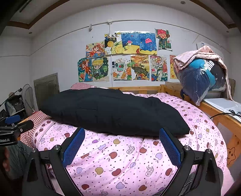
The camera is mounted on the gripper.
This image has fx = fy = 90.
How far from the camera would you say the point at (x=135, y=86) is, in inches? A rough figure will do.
47 in
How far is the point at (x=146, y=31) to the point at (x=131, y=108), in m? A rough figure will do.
1.28 m
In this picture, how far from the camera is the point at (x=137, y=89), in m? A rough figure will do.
1.18 m
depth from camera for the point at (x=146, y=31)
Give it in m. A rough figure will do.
0.99 m
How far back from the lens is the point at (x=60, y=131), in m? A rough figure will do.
0.24 m
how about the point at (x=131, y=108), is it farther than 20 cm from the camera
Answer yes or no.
yes
